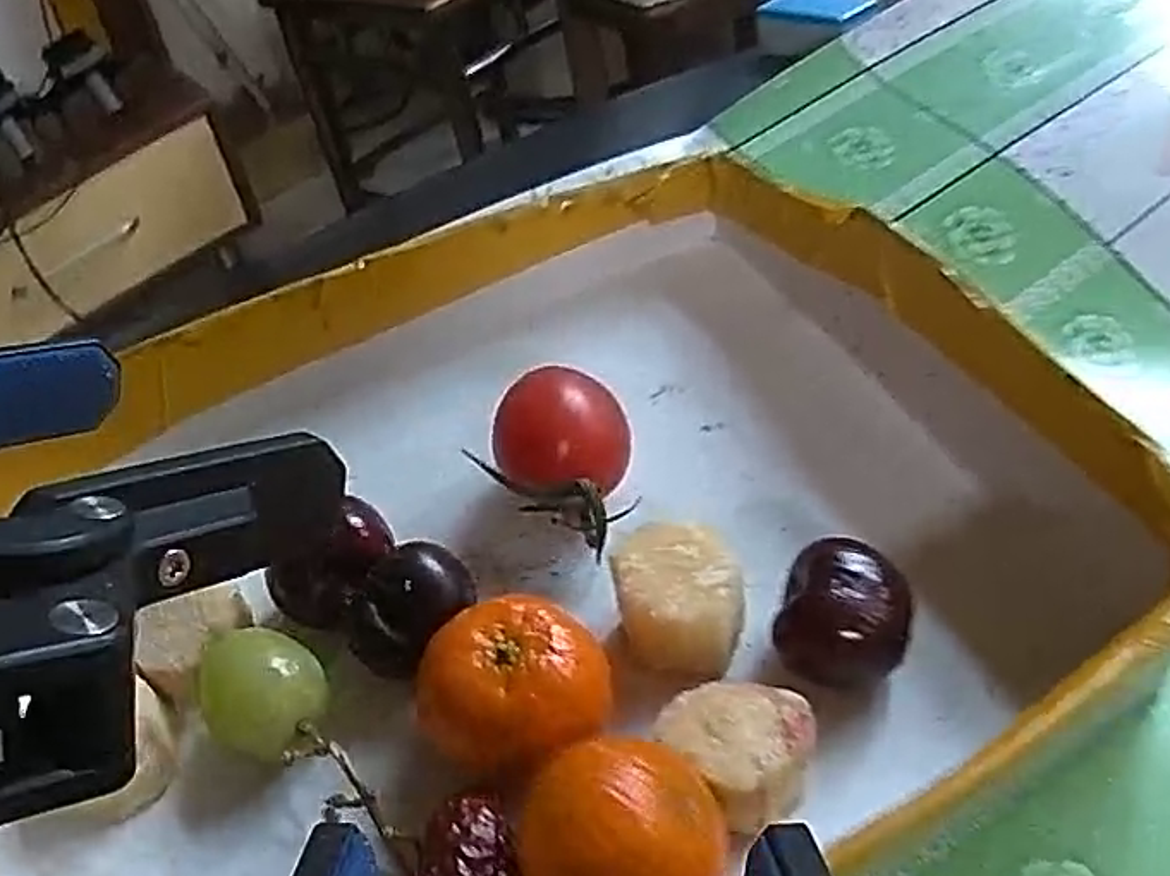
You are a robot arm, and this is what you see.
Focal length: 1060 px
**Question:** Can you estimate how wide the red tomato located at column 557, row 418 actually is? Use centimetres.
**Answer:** My estimate is 3.0 centimetres.

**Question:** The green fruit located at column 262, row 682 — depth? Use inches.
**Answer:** It's roughly 8.0 inches from the lens.

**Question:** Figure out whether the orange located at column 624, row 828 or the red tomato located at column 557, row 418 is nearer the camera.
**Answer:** the orange

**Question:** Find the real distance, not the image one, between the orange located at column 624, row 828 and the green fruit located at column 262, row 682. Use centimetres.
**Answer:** Approximately 8.2 centimetres.

